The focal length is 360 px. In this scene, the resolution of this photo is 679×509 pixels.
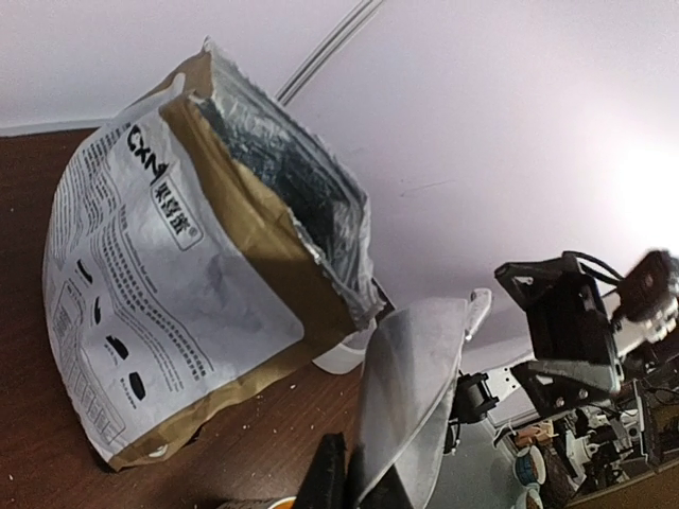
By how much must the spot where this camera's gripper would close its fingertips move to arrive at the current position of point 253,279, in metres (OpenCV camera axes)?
(-0.047, -0.046, 0.074)

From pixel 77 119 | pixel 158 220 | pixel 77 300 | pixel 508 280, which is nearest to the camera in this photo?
pixel 158 220

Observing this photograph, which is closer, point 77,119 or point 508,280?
point 508,280

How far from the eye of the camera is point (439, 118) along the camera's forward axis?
2.297 feet

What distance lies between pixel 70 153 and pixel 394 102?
641 millimetres

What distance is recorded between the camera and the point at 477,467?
2.218ft

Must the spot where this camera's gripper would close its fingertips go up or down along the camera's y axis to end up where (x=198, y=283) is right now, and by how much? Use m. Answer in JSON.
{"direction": "up", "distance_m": 0.043}

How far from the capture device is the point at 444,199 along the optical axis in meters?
0.75

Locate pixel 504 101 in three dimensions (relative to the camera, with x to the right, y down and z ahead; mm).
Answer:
(319, -335, 632)

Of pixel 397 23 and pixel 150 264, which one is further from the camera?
pixel 397 23

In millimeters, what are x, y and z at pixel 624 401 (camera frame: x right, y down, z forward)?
(671, 332, 647)

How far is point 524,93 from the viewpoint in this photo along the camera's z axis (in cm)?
60.8

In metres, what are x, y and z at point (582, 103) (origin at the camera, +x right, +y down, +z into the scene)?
(0.470, -0.324, 0.559)

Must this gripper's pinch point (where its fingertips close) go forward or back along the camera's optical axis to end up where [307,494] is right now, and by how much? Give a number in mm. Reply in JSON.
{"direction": "back", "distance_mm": 30}

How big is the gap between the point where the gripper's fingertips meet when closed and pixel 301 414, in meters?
0.42

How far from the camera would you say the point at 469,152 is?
2.280ft

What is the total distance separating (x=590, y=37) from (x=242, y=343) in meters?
0.81

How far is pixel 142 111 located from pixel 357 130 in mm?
644

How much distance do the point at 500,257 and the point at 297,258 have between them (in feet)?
2.19

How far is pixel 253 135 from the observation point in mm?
225

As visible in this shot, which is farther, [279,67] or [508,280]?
[279,67]

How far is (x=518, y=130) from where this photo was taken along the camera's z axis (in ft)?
2.09

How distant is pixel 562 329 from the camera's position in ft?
0.85

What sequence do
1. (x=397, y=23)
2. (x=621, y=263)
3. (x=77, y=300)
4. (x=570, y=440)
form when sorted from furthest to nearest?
(x=570, y=440), (x=397, y=23), (x=621, y=263), (x=77, y=300)

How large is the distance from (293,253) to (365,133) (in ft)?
2.26

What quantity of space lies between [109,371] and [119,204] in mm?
103

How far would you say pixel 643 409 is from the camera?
546 millimetres
